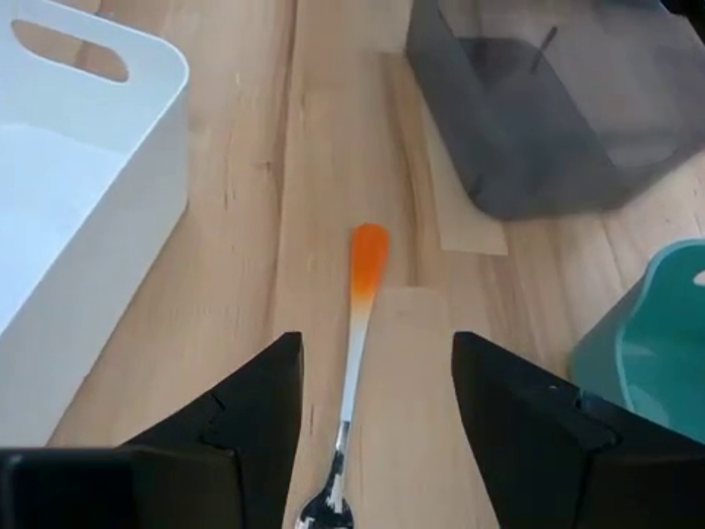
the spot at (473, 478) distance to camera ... 213 mm
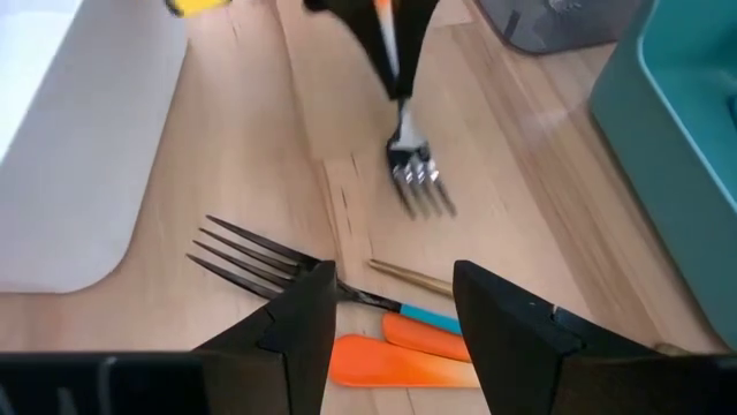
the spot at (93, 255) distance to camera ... 156 mm
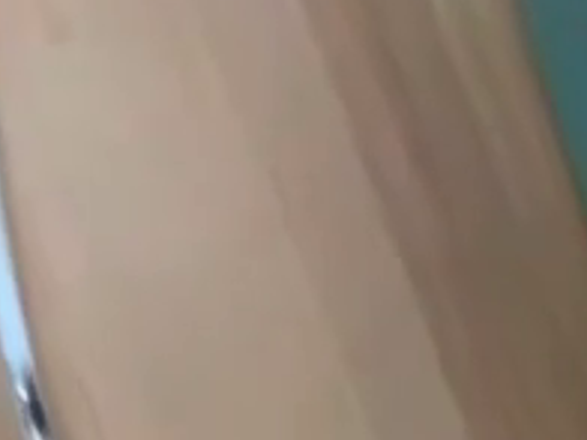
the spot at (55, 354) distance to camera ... 189 mm
